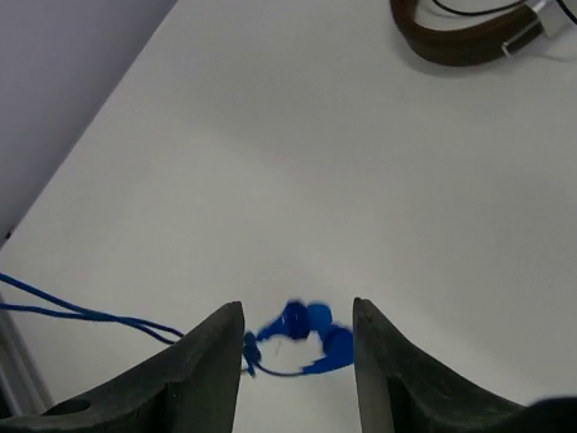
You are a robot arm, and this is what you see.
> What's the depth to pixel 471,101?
Close to 34.8 cm.
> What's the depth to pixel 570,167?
Close to 29.1 cm.
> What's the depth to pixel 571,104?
Close to 30.7 cm.
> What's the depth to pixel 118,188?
Close to 55.2 cm.
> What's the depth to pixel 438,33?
Close to 35.0 cm.
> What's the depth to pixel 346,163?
Close to 38.9 cm.
